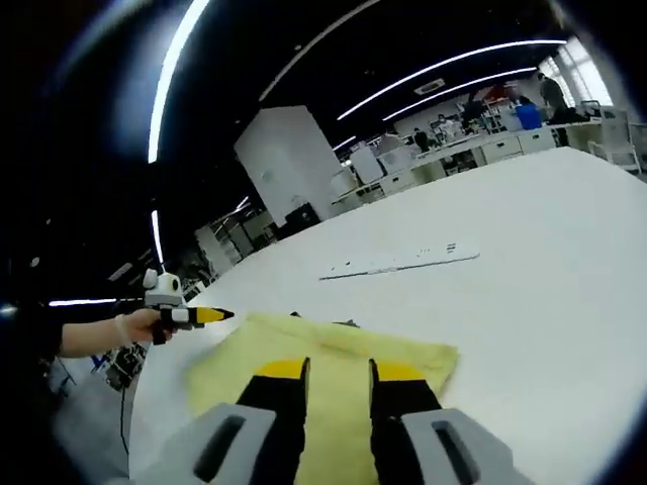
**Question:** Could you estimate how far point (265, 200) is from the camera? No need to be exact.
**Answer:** 125 inches.

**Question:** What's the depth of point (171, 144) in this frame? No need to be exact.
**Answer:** 80 inches.

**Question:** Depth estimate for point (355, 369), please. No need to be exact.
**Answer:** 7 inches.

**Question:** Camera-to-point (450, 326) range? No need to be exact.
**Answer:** 6 inches.

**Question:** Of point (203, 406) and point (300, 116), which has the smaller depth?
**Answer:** Point (203, 406).

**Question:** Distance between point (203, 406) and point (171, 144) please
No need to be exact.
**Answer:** 134 inches.

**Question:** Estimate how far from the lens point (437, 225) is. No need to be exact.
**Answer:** 15 inches.

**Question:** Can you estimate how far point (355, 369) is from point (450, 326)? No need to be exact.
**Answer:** 4 inches.

